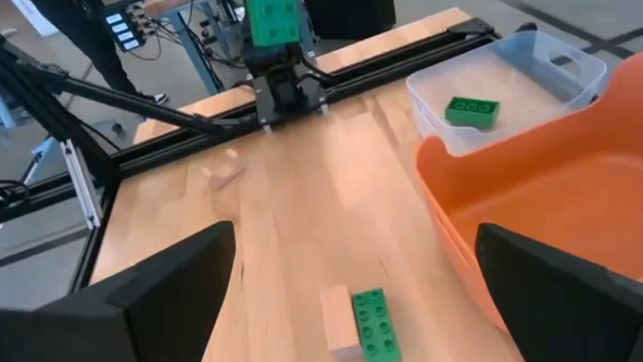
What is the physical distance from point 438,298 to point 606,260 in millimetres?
157

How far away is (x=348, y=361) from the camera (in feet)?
1.063

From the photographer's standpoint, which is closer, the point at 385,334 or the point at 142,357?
the point at 142,357

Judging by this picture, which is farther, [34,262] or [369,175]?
[34,262]

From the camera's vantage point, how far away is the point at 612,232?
13.37 inches

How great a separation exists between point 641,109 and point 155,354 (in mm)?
453

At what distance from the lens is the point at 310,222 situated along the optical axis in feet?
1.478

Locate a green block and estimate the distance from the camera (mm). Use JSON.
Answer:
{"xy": [375, 325], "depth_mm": 326}

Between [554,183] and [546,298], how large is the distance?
37.9cm

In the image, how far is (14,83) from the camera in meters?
0.488

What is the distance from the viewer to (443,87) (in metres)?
0.556

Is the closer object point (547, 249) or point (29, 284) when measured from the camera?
point (547, 249)

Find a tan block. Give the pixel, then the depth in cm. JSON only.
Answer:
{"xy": [337, 320], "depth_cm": 33.1}

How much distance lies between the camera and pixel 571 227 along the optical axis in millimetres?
352

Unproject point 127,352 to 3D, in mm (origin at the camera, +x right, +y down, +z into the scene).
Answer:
(-34, 30, 61)

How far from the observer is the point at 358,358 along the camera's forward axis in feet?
1.059

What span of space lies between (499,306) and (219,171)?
0.525 m

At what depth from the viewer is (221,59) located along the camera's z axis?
2332mm

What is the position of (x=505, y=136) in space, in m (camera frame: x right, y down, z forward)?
(0.211, -0.051, 0.401)
